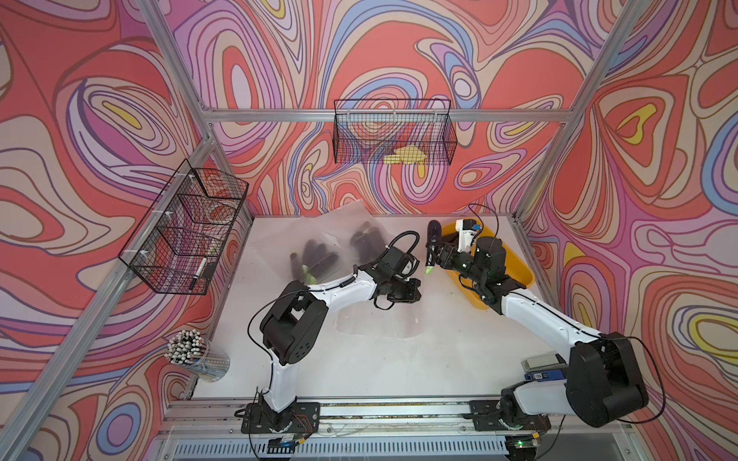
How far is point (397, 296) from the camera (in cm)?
79.6
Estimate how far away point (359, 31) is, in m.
0.77
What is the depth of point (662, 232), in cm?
63.9
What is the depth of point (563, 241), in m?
0.97
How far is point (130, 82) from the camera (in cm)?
65.9
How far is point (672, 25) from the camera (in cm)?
62.6
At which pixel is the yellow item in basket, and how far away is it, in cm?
(407, 154), 92.7 cm
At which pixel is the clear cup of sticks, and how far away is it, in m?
(190, 349), 0.693 m
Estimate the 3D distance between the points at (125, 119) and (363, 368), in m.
0.87
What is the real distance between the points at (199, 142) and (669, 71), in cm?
126.0
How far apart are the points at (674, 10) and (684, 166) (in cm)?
35.2
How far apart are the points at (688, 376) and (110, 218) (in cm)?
127.2
